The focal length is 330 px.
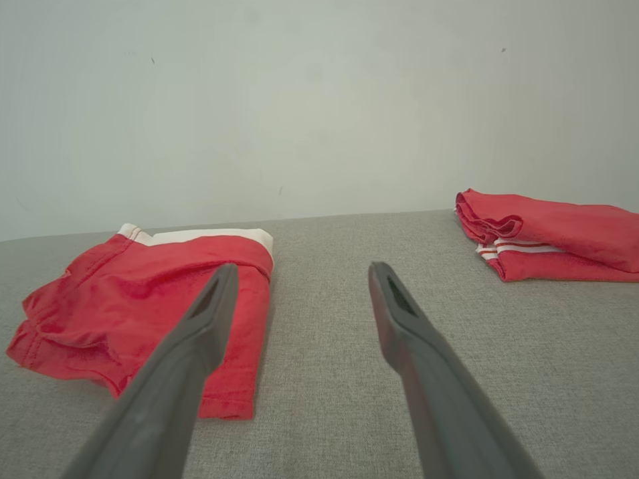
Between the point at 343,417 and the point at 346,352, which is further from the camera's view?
the point at 346,352

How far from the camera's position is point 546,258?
29.7 cm

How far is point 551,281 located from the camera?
0.959 feet

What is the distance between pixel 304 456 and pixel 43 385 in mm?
193

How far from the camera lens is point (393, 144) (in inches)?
24.01

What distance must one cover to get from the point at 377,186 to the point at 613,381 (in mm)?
488

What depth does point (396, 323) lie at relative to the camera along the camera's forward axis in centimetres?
8.6

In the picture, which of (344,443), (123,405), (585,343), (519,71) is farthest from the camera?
(519,71)

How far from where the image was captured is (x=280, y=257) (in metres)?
0.364

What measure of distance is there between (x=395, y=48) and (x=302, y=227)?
0.338 meters

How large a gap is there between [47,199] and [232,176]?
407 millimetres

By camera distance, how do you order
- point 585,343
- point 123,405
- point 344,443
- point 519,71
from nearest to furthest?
1. point 123,405
2. point 344,443
3. point 585,343
4. point 519,71

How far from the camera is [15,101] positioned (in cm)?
60.8

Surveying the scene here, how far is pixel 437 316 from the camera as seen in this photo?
10.26 inches

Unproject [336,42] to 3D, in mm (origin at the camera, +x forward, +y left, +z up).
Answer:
(552, -28, 316)

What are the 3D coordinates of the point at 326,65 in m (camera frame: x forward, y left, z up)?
(0.566, -0.011, 0.287)

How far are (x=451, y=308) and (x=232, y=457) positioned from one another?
196 mm

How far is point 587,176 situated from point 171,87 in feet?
2.504

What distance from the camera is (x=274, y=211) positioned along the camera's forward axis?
67.3 centimetres

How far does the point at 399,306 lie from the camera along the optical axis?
92 millimetres

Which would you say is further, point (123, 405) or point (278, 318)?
point (278, 318)

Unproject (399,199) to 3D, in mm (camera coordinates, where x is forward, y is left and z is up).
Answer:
(648, -154, 78)

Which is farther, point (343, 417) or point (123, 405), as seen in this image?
point (343, 417)
